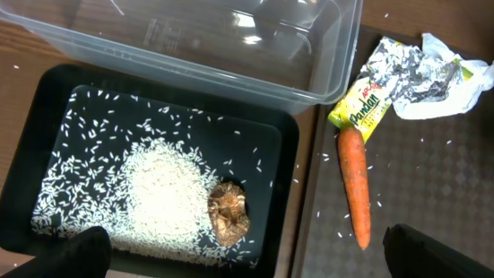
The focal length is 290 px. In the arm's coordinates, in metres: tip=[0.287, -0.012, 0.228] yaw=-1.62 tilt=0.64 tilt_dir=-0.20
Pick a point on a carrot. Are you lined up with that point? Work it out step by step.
Carrot: pixel (351, 142)
Where the gripper would land if lowered vertically: (224, 204)
Offset right in the image ≈ 0.137 m
Offset up in the image ≈ 0.069 m
Image right, in the arm's axes = (cos(yaw), sin(yaw)) = (cos(-1.62), sin(-1.62)) = (-0.049, -0.999)
Image up, in the arm's axes = (-sin(yaw), cos(yaw)) = (0.999, -0.049)
Move = offset right * image right + offset up * image up = 0.137 * (-0.049, -0.999) + 0.069 * (0.999, -0.049) = (0.062, -0.140) m
New position = tip + move = (0.287, -0.012) + (0.062, -0.140) = (0.349, -0.152) m
Distance to move = sqrt(0.062^2 + (-0.140)^2) = 0.153 m
Lined up (within 0.02 m)? 0.153 >= 0.02, so no
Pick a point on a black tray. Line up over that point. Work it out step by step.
Black tray: pixel (267, 126)
Where the gripper would land if lowered vertically: (224, 204)
Offset right in the image ≈ 0.049 m
Offset up in the image ≈ 0.089 m
Image right, in the arm's axes = (cos(yaw), sin(yaw)) = (cos(-1.62), sin(-1.62)) = (-0.049, -0.999)
Image up, in the arm's axes = (-sin(yaw), cos(yaw)) = (0.999, -0.049)
Move = offset right * image right + offset up * image up = 0.049 * (-0.049, -0.999) + 0.089 * (0.999, -0.049) = (0.087, -0.053) m
New position = tip + move = (0.287, -0.012) + (0.087, -0.053) = (0.374, -0.065) m
Distance to move = sqrt(0.087^2 + (-0.053)^2) = 0.102 m
Lined up to begin with (within 0.02 m)? 0.102 >= 0.02, so no
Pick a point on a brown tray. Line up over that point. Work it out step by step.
Brown tray: pixel (440, 182)
Where the gripper would land if lowered vertically: (224, 204)
Offset right in the image ≈ 0.262 m
Offset up in the image ≈ 0.027 m
Image right, in the arm's axes = (cos(yaw), sin(yaw)) = (cos(-1.62), sin(-1.62)) = (-0.049, -0.999)
Image up, in the arm's axes = (-sin(yaw), cos(yaw)) = (0.999, -0.049)
Move = offset right * image right + offset up * image up = 0.262 * (-0.049, -0.999) + 0.027 * (0.999, -0.049) = (0.014, -0.263) m
New position = tip + move = (0.287, -0.012) + (0.014, -0.263) = (0.301, -0.275) m
Distance to move = sqrt(0.014^2 + (-0.263)^2) = 0.263 m
Lined up to begin with (within 0.02 m)? 0.263 >= 0.02, so no
